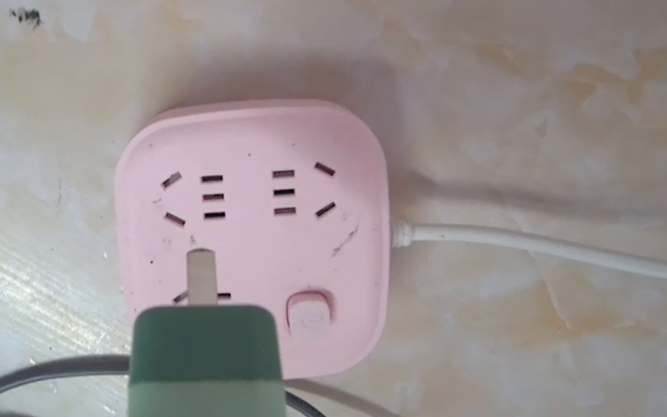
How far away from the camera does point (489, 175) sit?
21.9 centimetres

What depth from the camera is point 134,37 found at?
0.177 metres

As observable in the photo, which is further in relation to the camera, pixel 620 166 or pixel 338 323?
pixel 620 166

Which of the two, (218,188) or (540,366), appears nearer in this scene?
(218,188)

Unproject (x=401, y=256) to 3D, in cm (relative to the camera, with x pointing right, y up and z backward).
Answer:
(2.5, -1.8, -22.2)

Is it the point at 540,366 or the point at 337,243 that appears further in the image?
the point at 540,366

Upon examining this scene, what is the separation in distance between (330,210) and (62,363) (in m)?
0.138

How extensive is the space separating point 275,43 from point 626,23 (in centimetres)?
12.8

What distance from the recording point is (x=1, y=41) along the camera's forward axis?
0.546ft

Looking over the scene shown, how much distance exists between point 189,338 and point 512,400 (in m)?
0.201

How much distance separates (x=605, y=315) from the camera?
0.246 metres

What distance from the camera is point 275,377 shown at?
0.087m

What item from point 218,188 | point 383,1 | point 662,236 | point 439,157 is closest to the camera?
point 218,188

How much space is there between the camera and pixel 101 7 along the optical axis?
17.1 centimetres

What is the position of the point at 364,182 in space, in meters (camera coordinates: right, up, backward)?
(0.008, 0.009, -0.179)

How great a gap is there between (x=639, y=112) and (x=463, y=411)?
0.133 m

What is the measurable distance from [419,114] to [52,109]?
144 mm

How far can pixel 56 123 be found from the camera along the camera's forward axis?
0.179 m

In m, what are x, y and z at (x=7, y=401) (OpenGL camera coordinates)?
(-0.150, -0.084, -0.208)

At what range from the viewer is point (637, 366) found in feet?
0.839

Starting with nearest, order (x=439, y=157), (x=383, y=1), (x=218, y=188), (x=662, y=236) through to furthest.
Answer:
(x=218, y=188) < (x=383, y=1) < (x=439, y=157) < (x=662, y=236)

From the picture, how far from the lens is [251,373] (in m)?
0.085

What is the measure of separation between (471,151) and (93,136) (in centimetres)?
15.0
